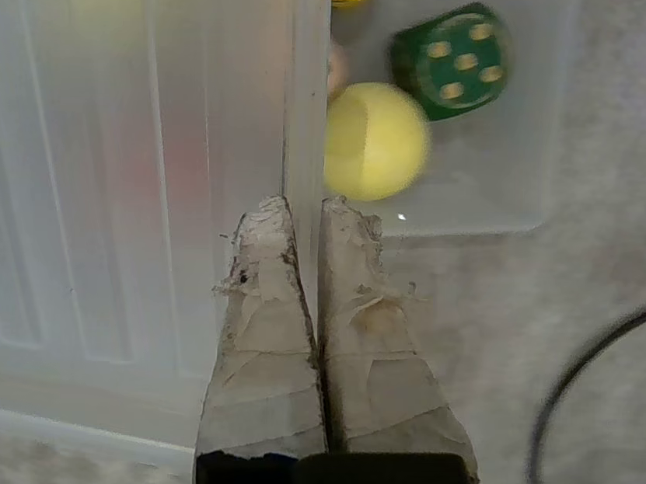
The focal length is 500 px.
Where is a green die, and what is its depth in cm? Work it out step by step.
Position in the image: (450, 67)
Opposite edges: (398, 86), (508, 41)
Span in pixels = sqrt((508 - 398)**2 + (86 - 41)**2) = 119 px
Actual span ~ 6.4 cm
Distance = focal length * actual span / span in pixels = 500 * 6.4 / 119 = 26.9 cm
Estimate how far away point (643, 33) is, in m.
0.320
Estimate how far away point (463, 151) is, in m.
0.328
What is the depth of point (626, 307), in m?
0.363
